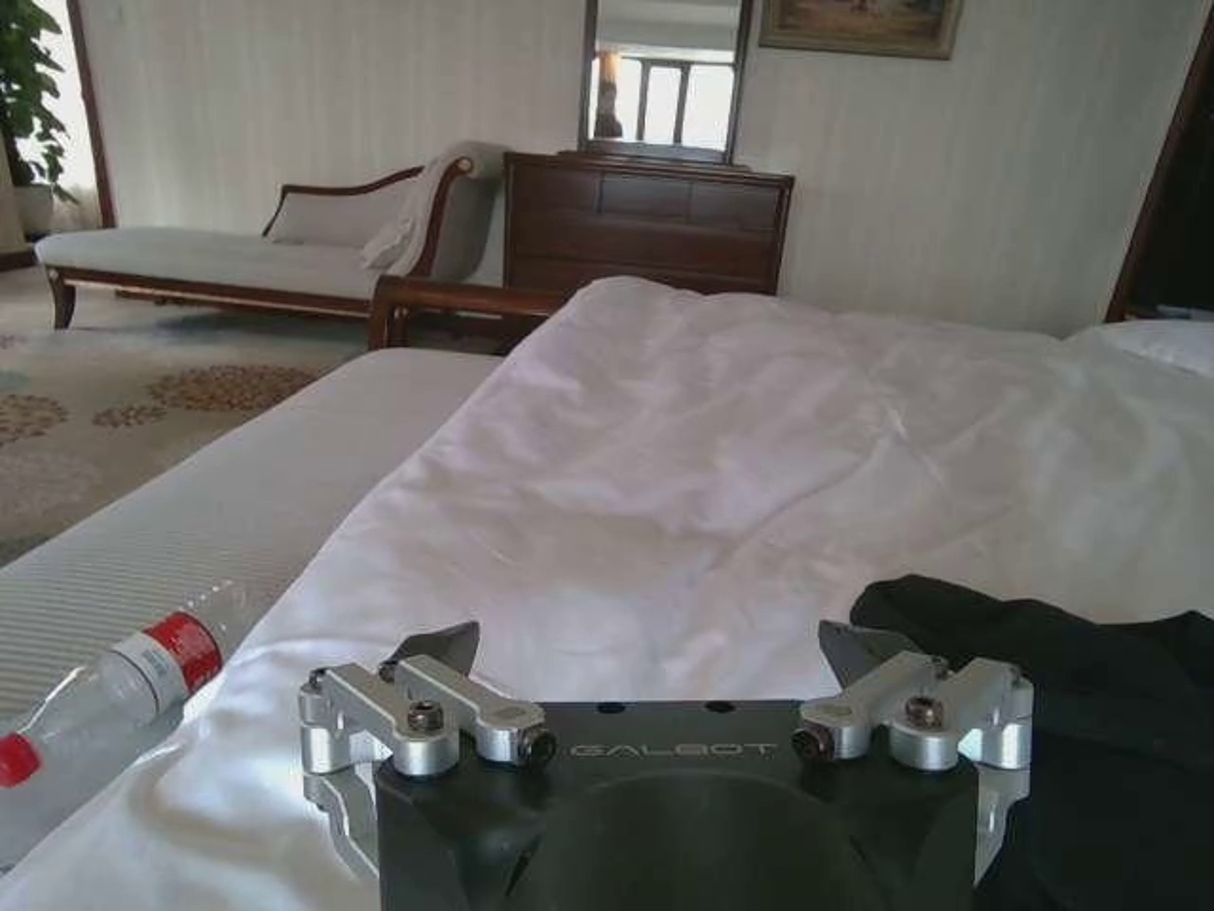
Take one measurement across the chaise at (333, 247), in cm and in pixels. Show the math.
Physical size ≈ 192.1 cm
Opposite edges: (55, 311), (490, 212)
Size in the image = √((490 − 55)² + (311 − 212)²) = 446 px
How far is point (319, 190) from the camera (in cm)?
349.8
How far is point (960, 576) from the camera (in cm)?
54.2
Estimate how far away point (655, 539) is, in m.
0.543
